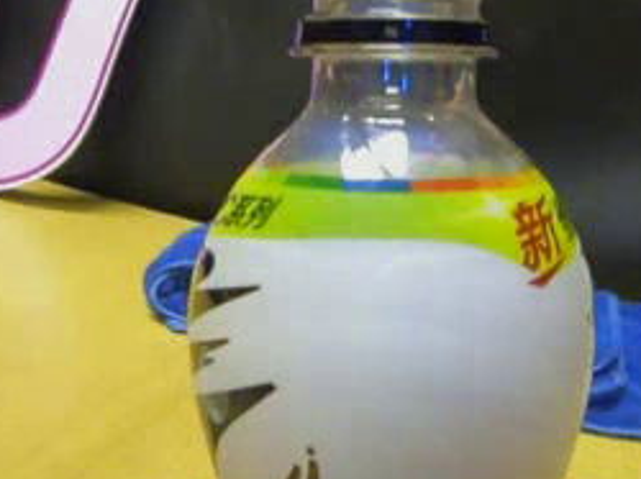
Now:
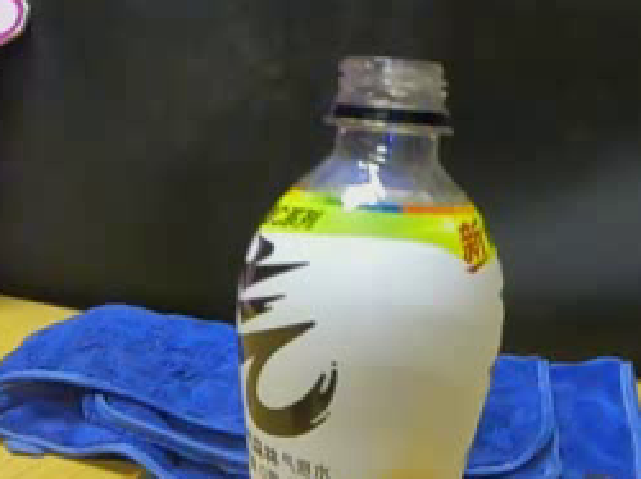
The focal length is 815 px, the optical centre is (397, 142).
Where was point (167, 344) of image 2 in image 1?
hidden
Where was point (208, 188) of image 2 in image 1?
hidden
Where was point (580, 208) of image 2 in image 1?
out of view
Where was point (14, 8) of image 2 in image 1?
out of view
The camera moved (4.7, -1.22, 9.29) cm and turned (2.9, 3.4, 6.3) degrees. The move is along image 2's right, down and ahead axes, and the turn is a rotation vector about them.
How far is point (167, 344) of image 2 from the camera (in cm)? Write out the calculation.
In image 1: hidden, so can't triangulate
Estimated depth: about 48.3 cm
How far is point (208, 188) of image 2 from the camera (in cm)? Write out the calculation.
In image 1: hidden, so can't triangulate
Estimated depth: about 59.1 cm
